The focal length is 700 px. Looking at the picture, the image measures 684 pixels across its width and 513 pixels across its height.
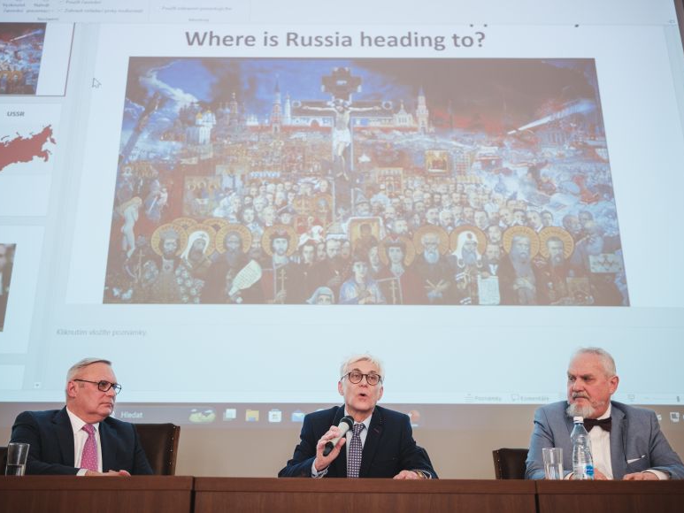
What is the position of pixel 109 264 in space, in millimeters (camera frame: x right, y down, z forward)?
(-1151, 42, 3423)

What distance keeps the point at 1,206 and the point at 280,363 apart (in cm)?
163

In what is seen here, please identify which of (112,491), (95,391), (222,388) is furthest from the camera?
(222,388)

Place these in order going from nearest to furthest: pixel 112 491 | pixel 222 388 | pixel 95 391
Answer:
pixel 112 491 < pixel 95 391 < pixel 222 388

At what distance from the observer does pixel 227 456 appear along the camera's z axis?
323cm

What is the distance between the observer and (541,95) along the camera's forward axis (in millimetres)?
3776

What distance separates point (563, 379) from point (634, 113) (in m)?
1.51

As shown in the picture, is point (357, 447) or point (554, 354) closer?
point (357, 447)

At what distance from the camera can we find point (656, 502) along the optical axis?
184 cm

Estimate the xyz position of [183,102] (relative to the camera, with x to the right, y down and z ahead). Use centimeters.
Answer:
(-85, -83, 371)

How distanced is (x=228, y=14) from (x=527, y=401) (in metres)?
2.63

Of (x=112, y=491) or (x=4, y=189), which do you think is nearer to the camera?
(x=112, y=491)

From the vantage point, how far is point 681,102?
12.3 ft

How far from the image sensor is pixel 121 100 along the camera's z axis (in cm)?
371

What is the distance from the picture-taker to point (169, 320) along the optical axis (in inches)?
132

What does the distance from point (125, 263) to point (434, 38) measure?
82.1 inches

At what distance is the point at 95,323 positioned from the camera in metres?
3.33

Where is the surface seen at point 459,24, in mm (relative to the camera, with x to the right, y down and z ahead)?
(665, -1314, 3946)

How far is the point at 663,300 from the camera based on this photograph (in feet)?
11.1

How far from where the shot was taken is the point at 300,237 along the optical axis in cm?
350

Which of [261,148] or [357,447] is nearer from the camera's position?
[357,447]

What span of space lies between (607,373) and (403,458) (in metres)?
0.86

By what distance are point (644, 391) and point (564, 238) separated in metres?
0.81
